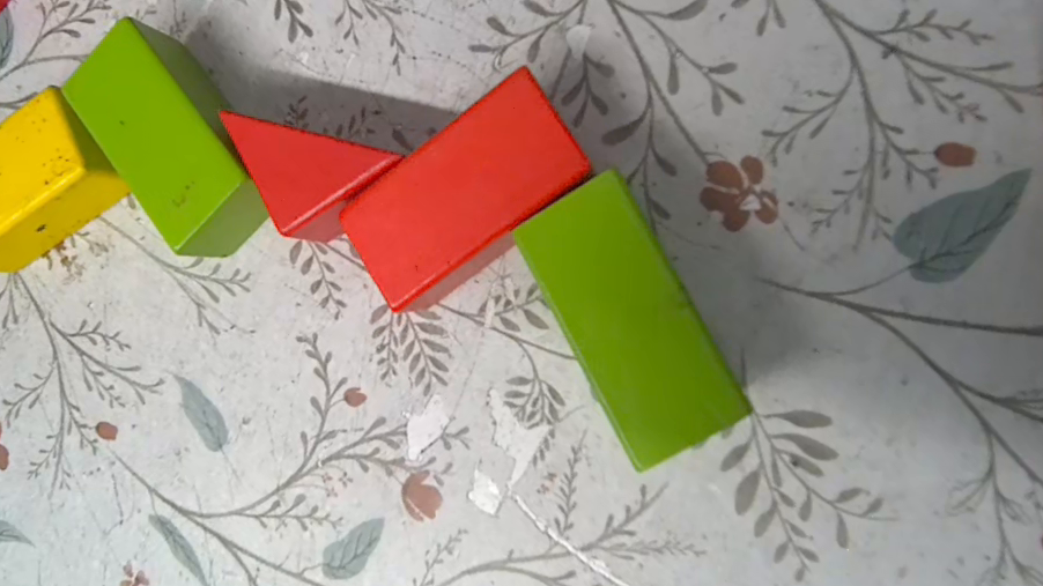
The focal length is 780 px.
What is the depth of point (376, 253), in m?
0.197
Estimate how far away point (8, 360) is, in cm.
26.3
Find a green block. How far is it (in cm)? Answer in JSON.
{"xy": [653, 364], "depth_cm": 17.7}
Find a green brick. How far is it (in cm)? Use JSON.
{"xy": [145, 99], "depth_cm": 21.9}
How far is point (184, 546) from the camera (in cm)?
24.2
